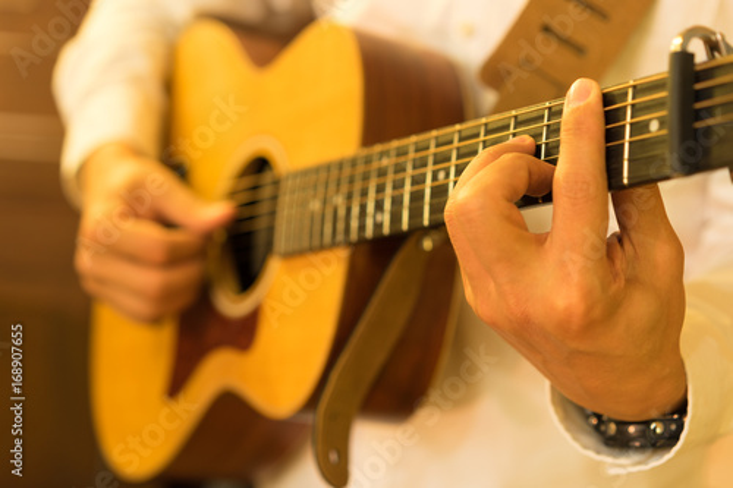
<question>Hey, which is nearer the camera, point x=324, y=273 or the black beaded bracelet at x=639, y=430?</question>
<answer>the black beaded bracelet at x=639, y=430</answer>
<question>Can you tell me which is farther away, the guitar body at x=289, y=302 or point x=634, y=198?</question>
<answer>the guitar body at x=289, y=302</answer>
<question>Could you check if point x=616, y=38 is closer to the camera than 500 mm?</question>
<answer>no</answer>
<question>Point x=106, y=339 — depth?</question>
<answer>approximately 117.6 cm</answer>
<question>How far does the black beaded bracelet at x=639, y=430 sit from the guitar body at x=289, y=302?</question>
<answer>approximately 29.8 cm</answer>
